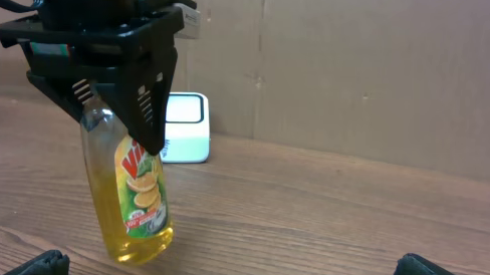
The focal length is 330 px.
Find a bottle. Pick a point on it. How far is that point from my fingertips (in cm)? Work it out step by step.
Where the fingertips would meet: at (239, 269), depth: about 9.5 cm
Bottle: at (126, 175), depth: about 23.9 cm
Forward = object depth - fingertip depth = 23.9 - 9.5 = 14.4 cm
Right of the fingertips: about -8.4 cm
Down from the fingertips: about -1.6 cm
Straight-line distance = sqrt(forward^2 + right^2 + down^2) = sqrt(14.4^2 + (-8.4)^2 + (-1.6)^2) = 16.7 cm
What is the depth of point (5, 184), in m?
0.462
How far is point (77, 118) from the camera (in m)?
0.235
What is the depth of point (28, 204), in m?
0.423
